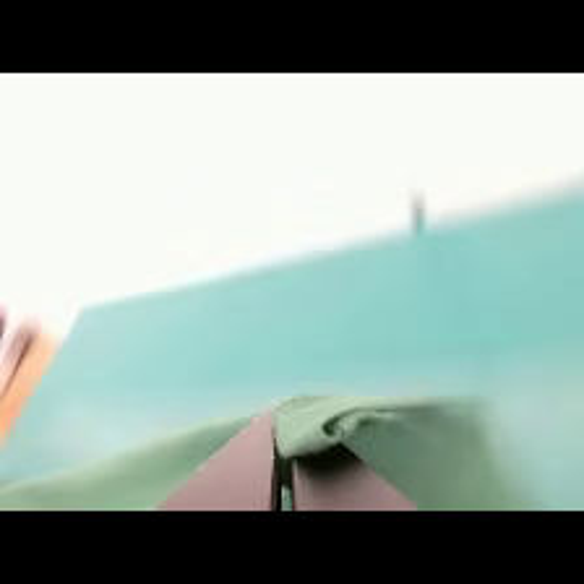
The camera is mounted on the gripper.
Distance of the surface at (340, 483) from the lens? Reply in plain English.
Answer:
Around 13.8cm.
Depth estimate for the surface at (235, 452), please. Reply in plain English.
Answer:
Roughly 15.6cm.
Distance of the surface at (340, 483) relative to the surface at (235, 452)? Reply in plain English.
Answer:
Close to 3.0cm.
